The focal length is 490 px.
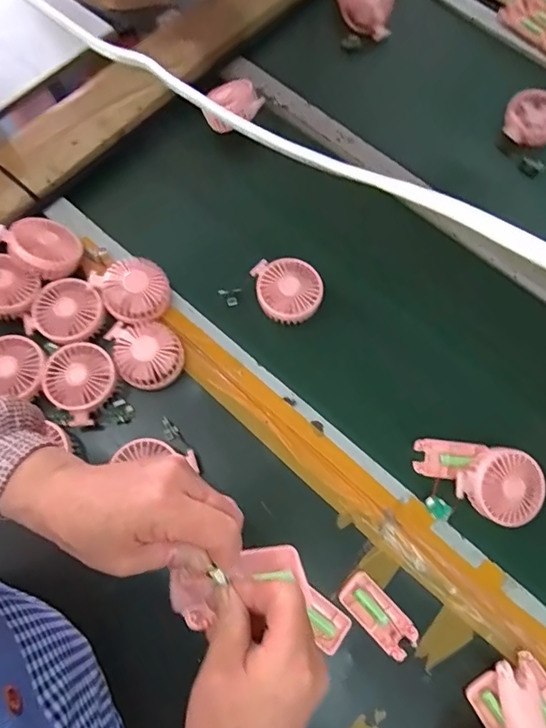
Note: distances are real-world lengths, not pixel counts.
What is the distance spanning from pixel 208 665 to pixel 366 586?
38.1 centimetres

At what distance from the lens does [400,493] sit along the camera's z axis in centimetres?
62.1

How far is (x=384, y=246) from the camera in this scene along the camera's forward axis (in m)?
0.841

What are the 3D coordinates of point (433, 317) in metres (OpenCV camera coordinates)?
(0.272, -0.078, 0.822)

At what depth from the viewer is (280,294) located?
2.220 ft

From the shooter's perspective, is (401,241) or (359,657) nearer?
(359,657)

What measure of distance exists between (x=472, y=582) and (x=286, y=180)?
671 millimetres

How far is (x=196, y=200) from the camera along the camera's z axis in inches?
34.09

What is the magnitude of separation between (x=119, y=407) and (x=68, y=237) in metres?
0.253

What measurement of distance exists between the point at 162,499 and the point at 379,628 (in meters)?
0.447

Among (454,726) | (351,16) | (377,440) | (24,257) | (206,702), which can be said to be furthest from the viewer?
(351,16)

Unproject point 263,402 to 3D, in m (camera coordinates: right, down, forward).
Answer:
(-0.013, 0.052, 0.653)

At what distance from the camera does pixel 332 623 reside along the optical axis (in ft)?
1.882

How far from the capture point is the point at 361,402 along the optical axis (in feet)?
2.687

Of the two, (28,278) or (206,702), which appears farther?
(28,278)

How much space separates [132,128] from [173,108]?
7.6cm

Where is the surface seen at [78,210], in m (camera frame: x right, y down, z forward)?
(-0.309, -0.243, 0.771)

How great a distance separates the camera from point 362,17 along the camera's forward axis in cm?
89.9

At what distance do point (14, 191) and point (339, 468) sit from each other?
2.015 feet

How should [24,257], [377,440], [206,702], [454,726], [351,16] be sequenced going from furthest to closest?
[351,16]
[377,440]
[24,257]
[454,726]
[206,702]

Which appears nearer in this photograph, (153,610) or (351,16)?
(153,610)

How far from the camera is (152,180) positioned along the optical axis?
83.1cm

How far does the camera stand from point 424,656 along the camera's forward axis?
1.900 feet
